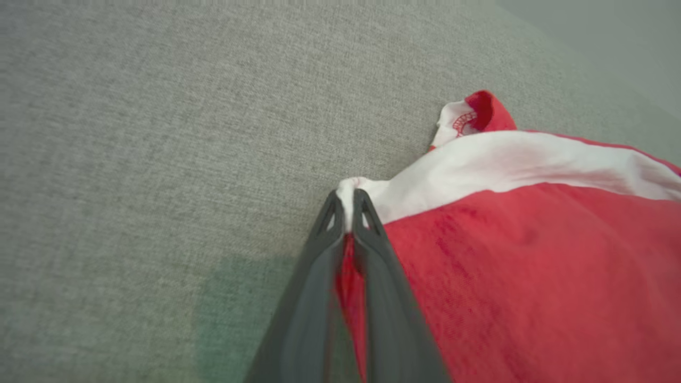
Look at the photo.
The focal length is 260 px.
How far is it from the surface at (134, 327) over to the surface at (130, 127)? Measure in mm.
69
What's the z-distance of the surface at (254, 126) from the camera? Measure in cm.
10.8
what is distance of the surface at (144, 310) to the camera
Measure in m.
0.080
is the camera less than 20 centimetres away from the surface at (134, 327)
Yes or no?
yes
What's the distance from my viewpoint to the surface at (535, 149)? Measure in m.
0.124
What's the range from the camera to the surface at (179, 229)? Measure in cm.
9.0
